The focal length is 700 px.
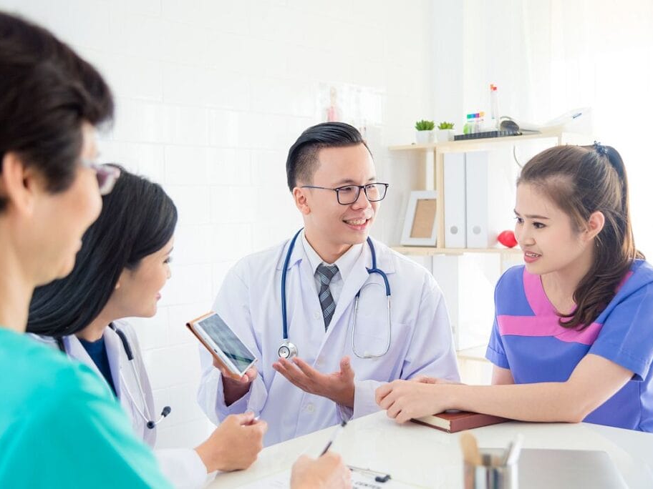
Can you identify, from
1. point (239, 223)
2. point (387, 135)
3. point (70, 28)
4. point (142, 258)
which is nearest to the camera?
point (142, 258)

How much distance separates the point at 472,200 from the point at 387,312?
142 cm

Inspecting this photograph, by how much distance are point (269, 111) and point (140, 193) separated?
175 cm

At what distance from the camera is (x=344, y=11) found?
11.4 ft

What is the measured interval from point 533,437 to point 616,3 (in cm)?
248

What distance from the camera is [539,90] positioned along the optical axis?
3.50m

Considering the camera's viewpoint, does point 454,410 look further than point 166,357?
No

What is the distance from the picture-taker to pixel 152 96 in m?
2.70

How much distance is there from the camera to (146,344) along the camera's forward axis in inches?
106

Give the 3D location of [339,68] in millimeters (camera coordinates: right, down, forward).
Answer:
(65, -868, 3440)

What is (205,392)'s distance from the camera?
200 cm

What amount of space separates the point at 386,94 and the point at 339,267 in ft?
5.76

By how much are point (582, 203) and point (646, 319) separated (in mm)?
347

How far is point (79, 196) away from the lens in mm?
704

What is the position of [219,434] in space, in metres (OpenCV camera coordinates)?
(-0.21, 0.37, 1.36)

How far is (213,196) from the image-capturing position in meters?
2.90

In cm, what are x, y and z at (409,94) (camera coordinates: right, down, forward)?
(45, -82, 381)

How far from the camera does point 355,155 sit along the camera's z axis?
7.19 feet

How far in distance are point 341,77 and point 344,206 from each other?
4.84 feet

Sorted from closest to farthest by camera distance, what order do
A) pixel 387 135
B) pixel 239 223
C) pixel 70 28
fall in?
1. pixel 70 28
2. pixel 239 223
3. pixel 387 135

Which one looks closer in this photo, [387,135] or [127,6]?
[127,6]

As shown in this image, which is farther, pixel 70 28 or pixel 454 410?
pixel 70 28

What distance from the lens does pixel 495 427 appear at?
1553mm
